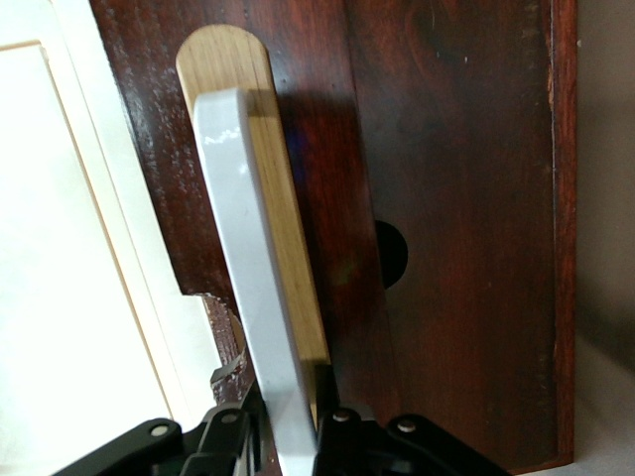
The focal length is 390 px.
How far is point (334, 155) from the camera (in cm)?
13.6
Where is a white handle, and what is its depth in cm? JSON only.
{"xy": [221, 123], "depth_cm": 9.7}
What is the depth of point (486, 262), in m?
0.212
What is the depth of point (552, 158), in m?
0.197
